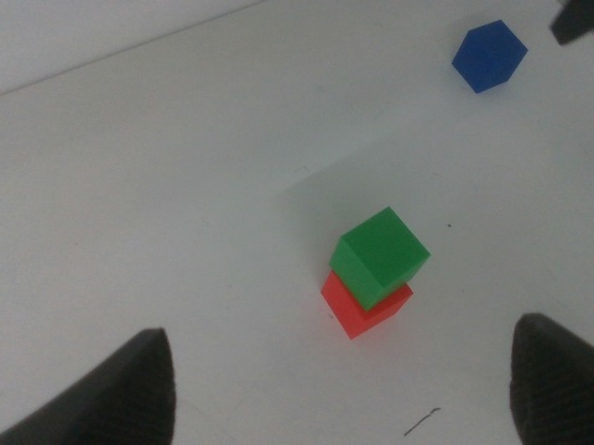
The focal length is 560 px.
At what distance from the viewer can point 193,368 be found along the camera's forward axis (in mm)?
460

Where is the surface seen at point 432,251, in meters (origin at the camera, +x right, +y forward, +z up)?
(0.131, 0.536, -0.028)

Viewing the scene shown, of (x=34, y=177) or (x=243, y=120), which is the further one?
(x=243, y=120)

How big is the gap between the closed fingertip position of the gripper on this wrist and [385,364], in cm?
37.2

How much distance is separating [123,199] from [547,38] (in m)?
0.564

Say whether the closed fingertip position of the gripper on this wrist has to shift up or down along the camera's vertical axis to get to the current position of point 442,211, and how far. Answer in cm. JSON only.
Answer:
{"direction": "up", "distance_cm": 4.2}

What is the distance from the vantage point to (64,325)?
46.9 cm

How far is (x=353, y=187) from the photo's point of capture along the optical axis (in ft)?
1.874

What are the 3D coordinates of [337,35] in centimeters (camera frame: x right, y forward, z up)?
(5.0, 68.9, 23.1)

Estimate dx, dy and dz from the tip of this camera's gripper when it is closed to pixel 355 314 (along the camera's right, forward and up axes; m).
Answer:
(0.036, 0.319, -0.042)

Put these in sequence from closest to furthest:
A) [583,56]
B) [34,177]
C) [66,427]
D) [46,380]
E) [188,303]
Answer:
[66,427]
[46,380]
[188,303]
[34,177]
[583,56]

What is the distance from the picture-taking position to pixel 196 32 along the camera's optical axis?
66.4 cm

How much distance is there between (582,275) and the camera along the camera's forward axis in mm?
535

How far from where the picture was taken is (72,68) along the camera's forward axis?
602mm

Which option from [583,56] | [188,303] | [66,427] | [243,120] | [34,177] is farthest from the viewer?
[583,56]

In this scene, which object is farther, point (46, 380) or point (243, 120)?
point (243, 120)

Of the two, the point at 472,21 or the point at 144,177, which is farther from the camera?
the point at 472,21

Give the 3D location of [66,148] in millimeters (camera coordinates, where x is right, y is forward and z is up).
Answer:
(-224, 562, 72)

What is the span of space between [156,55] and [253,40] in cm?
11.3

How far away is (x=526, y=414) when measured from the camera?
0.109 m

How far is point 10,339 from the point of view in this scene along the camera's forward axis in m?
0.459

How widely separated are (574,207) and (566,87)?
18.1 centimetres

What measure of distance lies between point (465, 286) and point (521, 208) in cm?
11.7

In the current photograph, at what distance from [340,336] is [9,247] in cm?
29.6

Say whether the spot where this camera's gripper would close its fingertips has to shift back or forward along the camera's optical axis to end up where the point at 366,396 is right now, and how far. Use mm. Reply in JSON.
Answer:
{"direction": "forward", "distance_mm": 340}

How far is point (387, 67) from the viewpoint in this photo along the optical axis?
66.7 cm

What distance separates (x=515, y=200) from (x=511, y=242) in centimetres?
5.2
